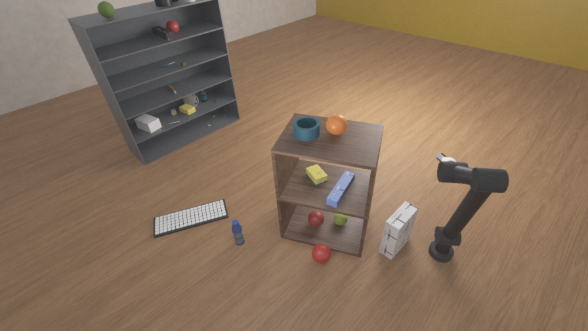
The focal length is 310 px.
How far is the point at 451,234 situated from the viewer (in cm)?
119.7

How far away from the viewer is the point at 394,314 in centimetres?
115.0

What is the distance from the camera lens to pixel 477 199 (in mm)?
994

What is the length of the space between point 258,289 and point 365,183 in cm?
62.1

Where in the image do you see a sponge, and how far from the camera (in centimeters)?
(316, 175), 132.7 centimeters

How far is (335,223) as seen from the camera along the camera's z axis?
1.478 m

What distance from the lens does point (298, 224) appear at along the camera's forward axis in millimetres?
1482

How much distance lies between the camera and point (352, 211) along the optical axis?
120.4 centimetres

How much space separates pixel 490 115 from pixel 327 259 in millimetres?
1693

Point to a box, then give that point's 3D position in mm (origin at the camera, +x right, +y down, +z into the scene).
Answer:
(398,229), at (405, 249, 1204)

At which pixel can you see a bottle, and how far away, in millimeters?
(237,232), 1363 millimeters

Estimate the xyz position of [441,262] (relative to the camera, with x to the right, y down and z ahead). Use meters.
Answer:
(0.623, 0.407, 1.302)

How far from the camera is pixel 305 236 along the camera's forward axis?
56.16 inches

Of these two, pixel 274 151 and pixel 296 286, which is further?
pixel 296 286

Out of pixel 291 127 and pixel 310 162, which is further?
pixel 310 162

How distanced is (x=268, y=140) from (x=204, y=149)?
1.388 feet

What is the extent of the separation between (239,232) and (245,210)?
229mm

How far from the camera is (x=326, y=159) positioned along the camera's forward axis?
3.497ft

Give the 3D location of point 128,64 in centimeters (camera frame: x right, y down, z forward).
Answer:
(-97.1, -59.6, 182.0)

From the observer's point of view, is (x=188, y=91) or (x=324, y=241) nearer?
(x=324, y=241)
